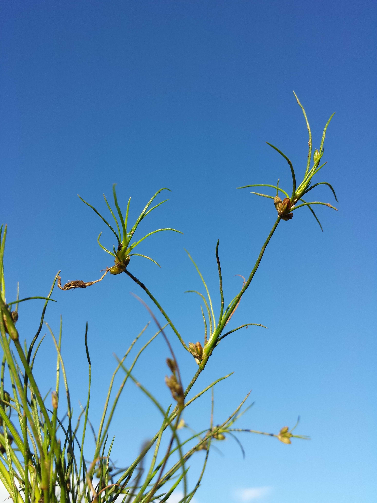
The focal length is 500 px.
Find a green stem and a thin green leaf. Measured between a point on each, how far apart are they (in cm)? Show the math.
Green stem: at (236, 301), depth ~ 11.8 cm
Thin green leaf: at (219, 287), depth ~ 12.1 cm
Difference across the image ~ 0.5 cm
Depth difference = 12.1 - 11.8 = 0.3 cm
Straight-line distance = sqrt(difference across the image**2 + depth difference**2) = sqrt(0.5**2 + 0.3**2) = 0.6 cm
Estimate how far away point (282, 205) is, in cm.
13.1
